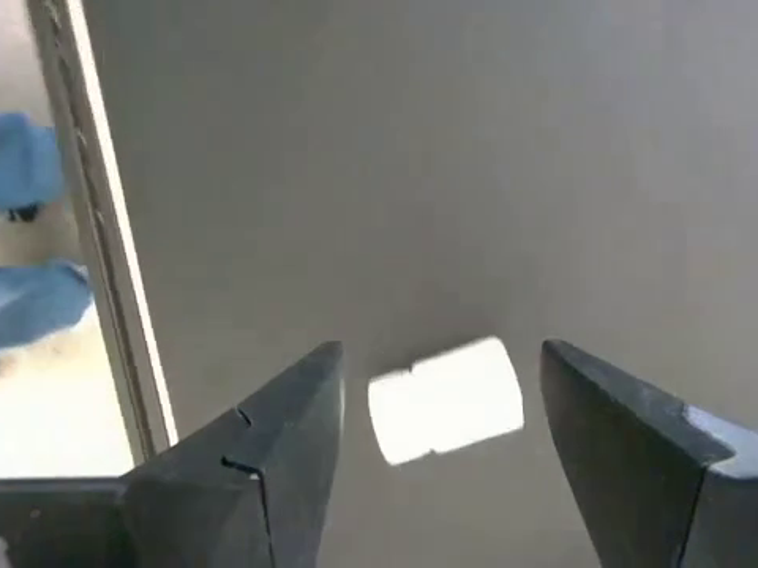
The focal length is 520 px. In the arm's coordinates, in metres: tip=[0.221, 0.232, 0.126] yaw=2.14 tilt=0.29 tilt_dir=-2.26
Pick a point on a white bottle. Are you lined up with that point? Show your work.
White bottle: at (447, 401)
Spot straight below the gripper: (454, 297)
Error right in the image ≈ -0.003 m
Error up in the image ≈ -0.041 m
Image right, in the arm's axes = (cos(yaw), sin(yaw)) = (cos(2.14), sin(2.14)) = (-0.539, 0.842)
Image up, in the arm's axes = (-sin(yaw), cos(yaw)) = (-0.842, -0.539)
Move = error right × image right + error up × image up = -0.003 × (-0.539, 0.842) + (-0.041) × (-0.842, -0.539) = (0.036, 0.020) m
New position = tip + move = (0.221, 0.232) + (0.036, 0.020) = (0.257, 0.252) m
Length of the move = √(0.036² + 0.020²) = 0.041 m
Lined up (within 0.02 m)? 0.041 ≥ 0.02, so no
